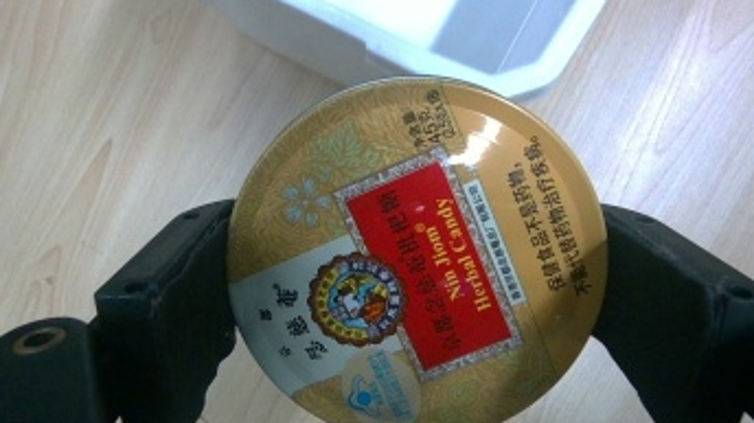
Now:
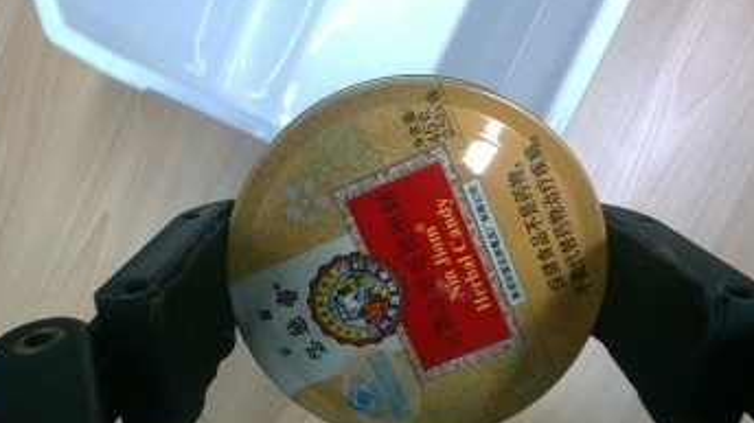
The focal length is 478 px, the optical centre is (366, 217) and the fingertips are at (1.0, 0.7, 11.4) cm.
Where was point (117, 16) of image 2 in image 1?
out of view
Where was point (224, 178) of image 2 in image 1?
[233, 108]
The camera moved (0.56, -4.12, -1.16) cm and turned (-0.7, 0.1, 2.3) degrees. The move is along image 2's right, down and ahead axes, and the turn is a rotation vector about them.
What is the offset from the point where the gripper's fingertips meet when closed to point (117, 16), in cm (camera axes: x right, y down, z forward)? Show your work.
In image 1: out of view, so can't triangulate
Depth by eye ≈ 18.9 cm
Right of the camera ≈ -10.0 cm
Down from the camera ≈ -8.0 cm
From the fingertips = (right, down, depth) - fingertips = (-10.0, -8.0, 18.9) - (1.0, 0.7, 11.4) = (-11.0, -8.7, 7.5) cm
Would closing now pinch that exact spot? no
